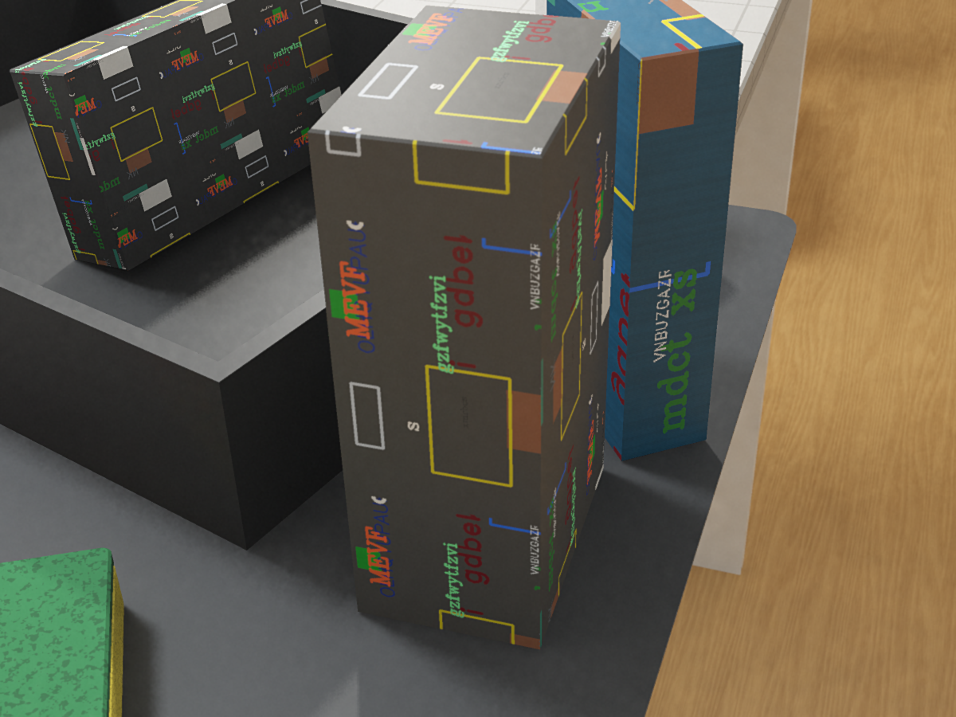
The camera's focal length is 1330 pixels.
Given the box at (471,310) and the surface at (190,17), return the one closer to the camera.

The box at (471,310)

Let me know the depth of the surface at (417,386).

Approximately 39 centimetres

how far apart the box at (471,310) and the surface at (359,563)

Approximately 11 centimetres

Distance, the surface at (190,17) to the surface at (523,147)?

Approximately 35 centimetres

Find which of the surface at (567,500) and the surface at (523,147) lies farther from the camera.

The surface at (567,500)

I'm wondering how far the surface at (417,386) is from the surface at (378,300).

Approximately 3 centimetres

